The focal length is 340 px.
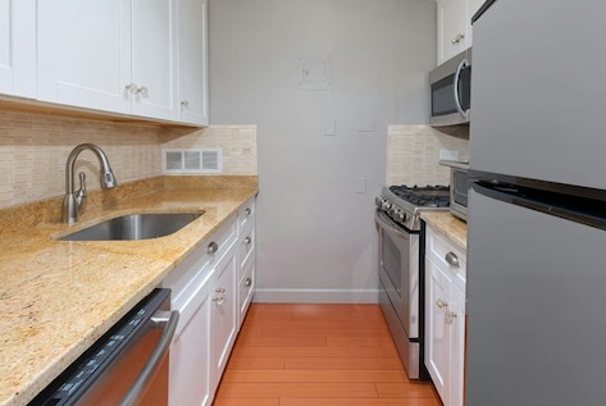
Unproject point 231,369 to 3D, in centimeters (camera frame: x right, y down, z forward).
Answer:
(-39, 90, 194)

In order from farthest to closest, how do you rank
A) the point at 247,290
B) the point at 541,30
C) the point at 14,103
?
the point at 247,290, the point at 14,103, the point at 541,30

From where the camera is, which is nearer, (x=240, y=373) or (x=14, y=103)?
(x=14, y=103)

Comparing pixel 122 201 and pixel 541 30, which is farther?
pixel 122 201

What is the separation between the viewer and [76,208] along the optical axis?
4.73 ft

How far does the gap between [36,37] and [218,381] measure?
1538 millimetres

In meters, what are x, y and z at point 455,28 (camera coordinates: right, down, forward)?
(0.97, -1.11, 2.12)

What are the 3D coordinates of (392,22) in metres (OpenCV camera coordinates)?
(0.68, -1.37, 2.51)

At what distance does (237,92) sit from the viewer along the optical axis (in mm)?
2560

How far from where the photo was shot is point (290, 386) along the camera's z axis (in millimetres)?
1825

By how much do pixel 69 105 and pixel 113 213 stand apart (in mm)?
732

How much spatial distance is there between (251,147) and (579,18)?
230 centimetres

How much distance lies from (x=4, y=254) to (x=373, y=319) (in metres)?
2.15

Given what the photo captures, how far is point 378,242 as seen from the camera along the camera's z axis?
266 centimetres

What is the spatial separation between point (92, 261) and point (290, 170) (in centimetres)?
181

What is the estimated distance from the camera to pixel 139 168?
7.45ft

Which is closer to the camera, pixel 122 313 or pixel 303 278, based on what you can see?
pixel 122 313

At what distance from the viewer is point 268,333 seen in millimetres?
2318

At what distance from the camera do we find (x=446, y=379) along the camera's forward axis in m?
1.54

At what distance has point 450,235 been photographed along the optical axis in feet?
4.56

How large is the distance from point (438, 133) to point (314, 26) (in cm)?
125

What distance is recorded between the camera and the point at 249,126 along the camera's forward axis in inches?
102

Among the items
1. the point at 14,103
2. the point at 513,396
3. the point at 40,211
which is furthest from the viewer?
the point at 40,211
